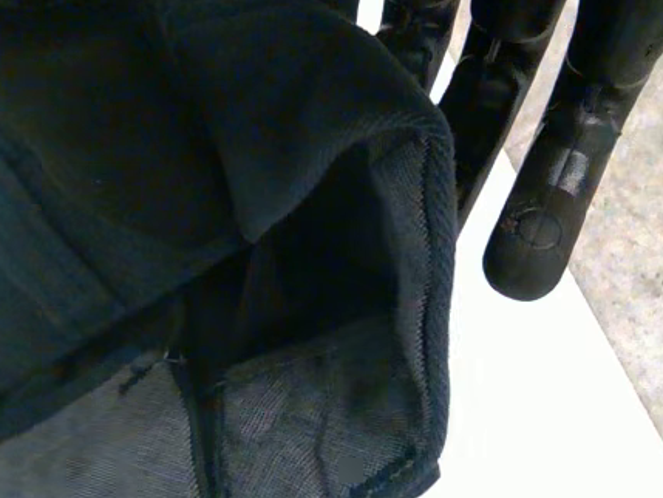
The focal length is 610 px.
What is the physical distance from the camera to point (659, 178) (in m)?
0.584

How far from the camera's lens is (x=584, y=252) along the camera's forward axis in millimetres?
637

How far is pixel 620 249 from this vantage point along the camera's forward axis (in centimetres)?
61.3

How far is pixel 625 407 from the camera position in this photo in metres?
0.585

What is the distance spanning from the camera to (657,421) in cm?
59.7

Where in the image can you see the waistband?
[76,223]

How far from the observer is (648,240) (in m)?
0.595

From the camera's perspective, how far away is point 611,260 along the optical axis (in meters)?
0.621

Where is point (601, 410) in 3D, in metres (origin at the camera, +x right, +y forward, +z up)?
(0.254, 0.563, -0.152)

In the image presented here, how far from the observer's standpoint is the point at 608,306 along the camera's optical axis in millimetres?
624

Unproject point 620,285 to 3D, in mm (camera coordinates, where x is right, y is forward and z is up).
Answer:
(294, 615, -37)
